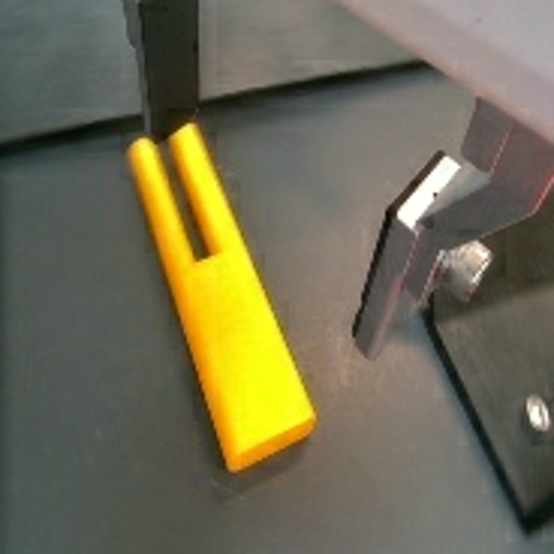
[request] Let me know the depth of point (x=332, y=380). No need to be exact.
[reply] 222 millimetres
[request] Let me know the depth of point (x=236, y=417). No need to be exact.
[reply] 191 millimetres
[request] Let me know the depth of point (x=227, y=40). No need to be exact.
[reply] 294 millimetres
